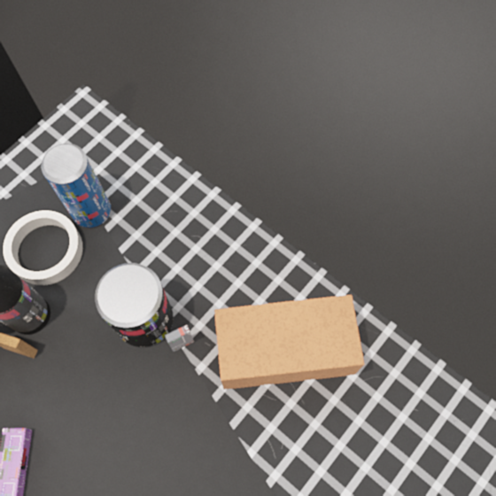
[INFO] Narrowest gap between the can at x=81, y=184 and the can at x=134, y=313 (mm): 109 millimetres
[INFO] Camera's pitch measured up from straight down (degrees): 22°
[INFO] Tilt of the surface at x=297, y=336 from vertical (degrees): 90°
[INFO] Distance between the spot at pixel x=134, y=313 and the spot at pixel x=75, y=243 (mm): 176 millimetres
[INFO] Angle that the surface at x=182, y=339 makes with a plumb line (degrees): 1°
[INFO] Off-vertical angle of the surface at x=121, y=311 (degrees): 90°
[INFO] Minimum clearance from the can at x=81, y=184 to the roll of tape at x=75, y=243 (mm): 6 millimetres
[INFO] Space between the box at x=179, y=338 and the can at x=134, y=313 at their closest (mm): 11 millimetres
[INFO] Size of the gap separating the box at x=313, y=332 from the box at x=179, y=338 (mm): 31 millimetres
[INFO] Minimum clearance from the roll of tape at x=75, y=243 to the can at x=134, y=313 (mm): 81 millimetres
